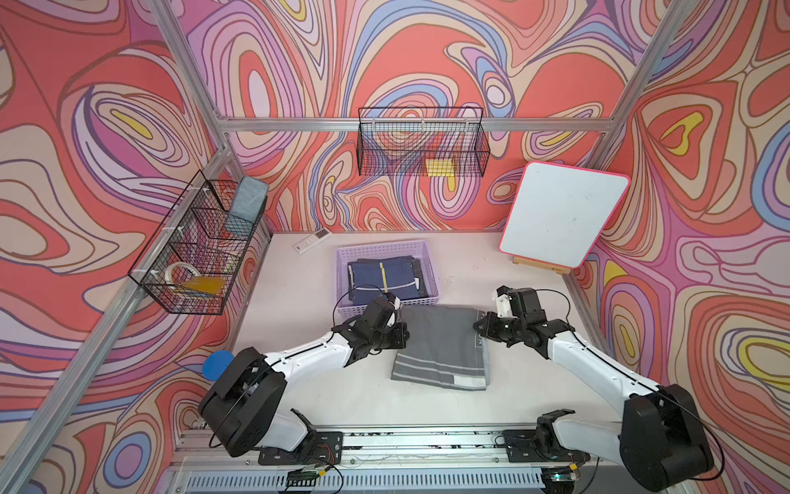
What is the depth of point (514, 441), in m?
0.749
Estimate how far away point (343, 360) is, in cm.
60.1
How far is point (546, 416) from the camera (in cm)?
67.1
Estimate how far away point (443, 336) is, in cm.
88.2
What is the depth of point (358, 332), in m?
0.691
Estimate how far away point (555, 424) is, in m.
0.641
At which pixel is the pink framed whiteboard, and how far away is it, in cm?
(558, 230), 98.5 cm
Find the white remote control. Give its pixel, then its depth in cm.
(319, 236), 119.1 cm
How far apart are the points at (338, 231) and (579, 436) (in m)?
1.003
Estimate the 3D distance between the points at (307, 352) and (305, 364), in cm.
3.0
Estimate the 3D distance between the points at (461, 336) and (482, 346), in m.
0.064
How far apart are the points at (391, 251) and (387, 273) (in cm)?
9.9
